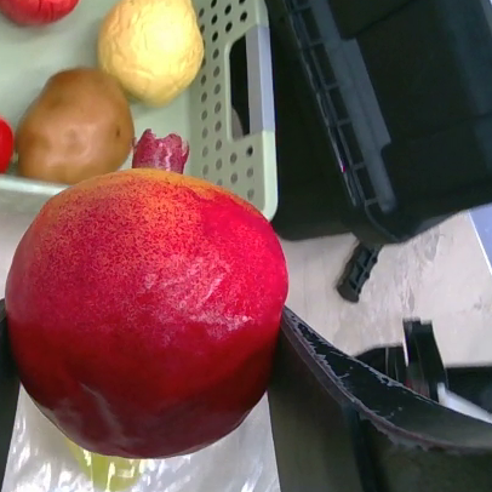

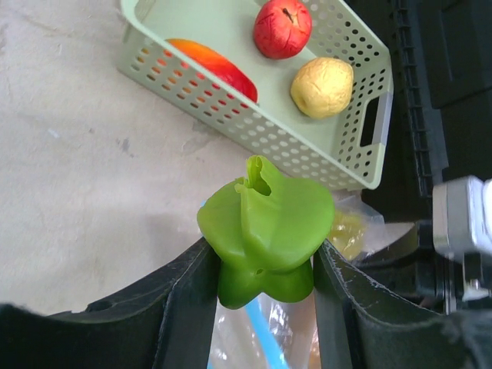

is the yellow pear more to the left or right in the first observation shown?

Left

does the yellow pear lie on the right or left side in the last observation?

Right

